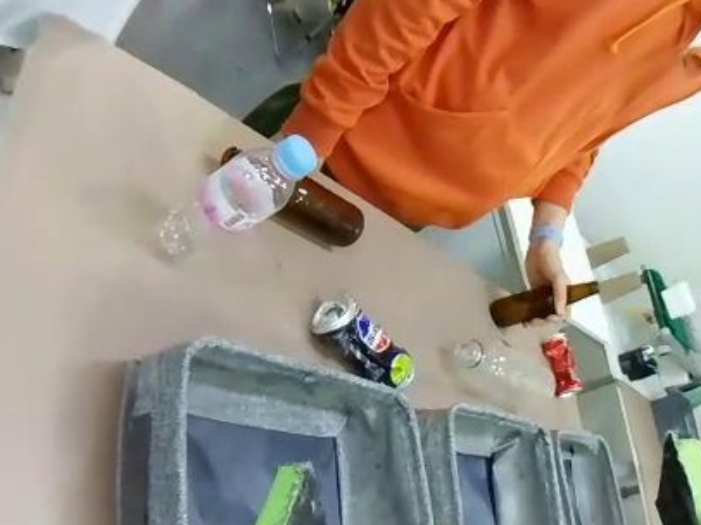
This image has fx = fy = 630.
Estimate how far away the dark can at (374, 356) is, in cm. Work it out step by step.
True size ≈ 12.8 cm
Edges: (321, 304), (404, 385)
Size in the image = √((404 - 321)² + (385 - 304)²) = 116 px
Depth = focal length · true size / size in the image = 630 · 12.8 / 116 = 69.5 cm
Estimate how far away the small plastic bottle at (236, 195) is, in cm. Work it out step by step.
True size ≈ 5.4 cm
Edges: (217, 167), (255, 223)
Size in the image = √((255 - 217)² + (223 - 167)²) = 68 px
Depth = focal length · true size / size in the image = 630 · 5.4 / 68 = 50.0 cm
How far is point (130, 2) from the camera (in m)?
0.541
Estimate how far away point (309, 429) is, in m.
0.591
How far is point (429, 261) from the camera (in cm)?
96.2
